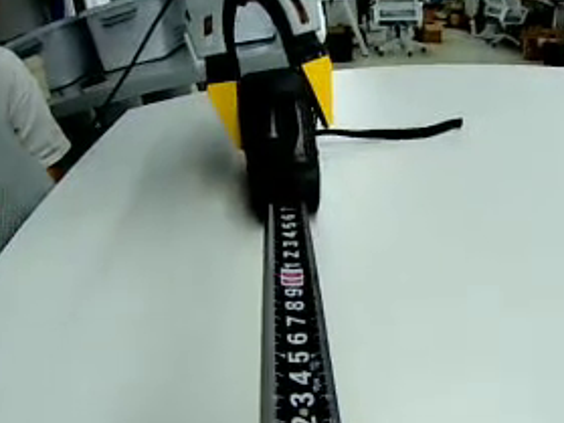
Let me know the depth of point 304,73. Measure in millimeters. The estimated depth of point 304,73 from the camera is 282 millimeters.
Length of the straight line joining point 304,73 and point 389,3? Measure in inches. Taking depth into account, point 304,73 and point 389,3 are 163.0 inches apart.
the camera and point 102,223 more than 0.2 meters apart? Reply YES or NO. YES.
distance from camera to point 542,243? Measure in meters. Point 542,243 appears at a camera distance of 0.213 meters.
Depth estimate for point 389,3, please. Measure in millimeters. The distance from the camera to point 389,3 is 3776 millimeters.
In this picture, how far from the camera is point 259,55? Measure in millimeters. Along the camera's viewing axis, point 259,55 is 1057 millimeters out.
